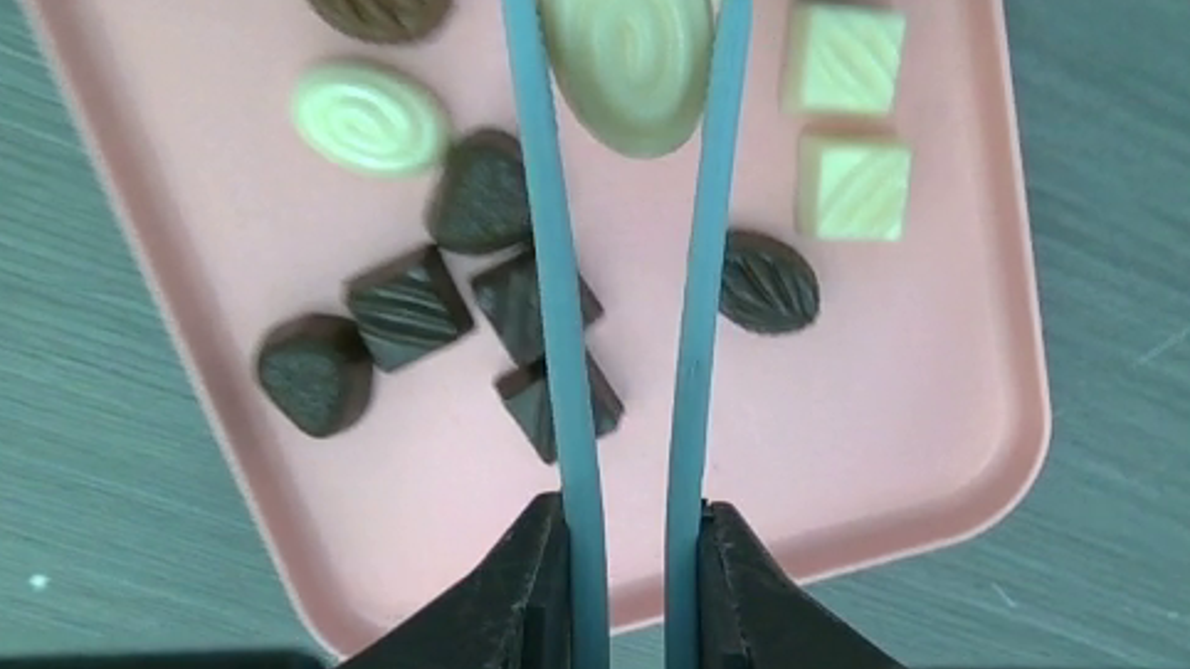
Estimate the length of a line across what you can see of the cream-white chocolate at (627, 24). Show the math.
Real size: about 2.4 cm
Edges: (544, 36), (713, 12)
Apparent size = sqrt((713 - 544)^2 + (36 - 12)^2) = 171 px
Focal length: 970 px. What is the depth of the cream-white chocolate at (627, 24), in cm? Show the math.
Distance from the camera = focal length * real size / apparent size = 970 * 2.4 / 171 = 13.6 cm
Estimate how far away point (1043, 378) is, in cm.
26.5
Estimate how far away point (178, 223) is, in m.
0.241
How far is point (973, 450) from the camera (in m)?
0.283
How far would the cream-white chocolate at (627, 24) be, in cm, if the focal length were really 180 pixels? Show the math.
Distance from the camera = focal length * real size / apparent size = 180 * 2.4 / 171 = 2.5 cm
